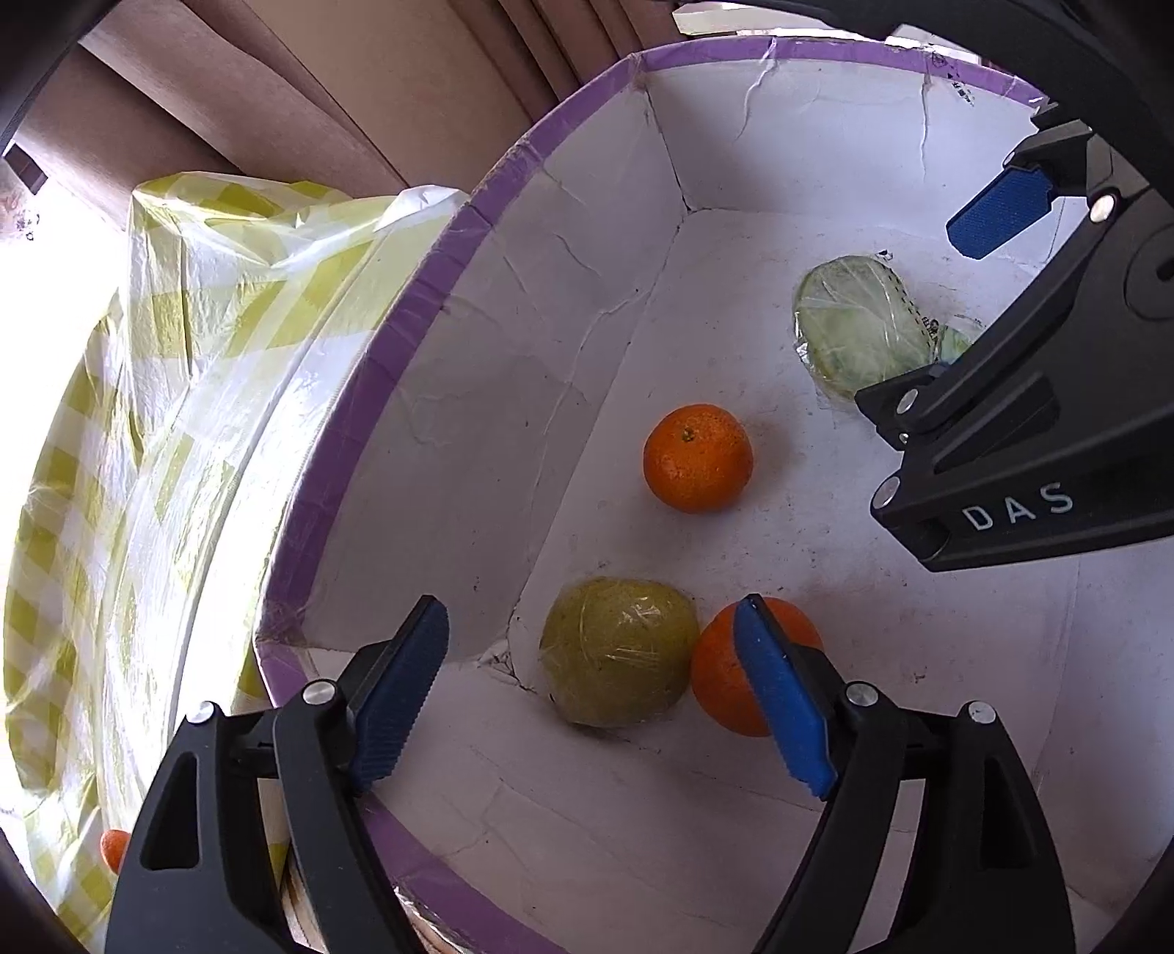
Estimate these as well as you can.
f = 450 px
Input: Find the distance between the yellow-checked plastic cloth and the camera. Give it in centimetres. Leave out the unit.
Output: 22.4
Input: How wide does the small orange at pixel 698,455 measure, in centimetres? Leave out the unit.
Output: 4.0
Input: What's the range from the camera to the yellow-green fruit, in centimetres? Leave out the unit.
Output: 13.7
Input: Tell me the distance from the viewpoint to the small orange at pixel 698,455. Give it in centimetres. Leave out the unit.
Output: 15.2
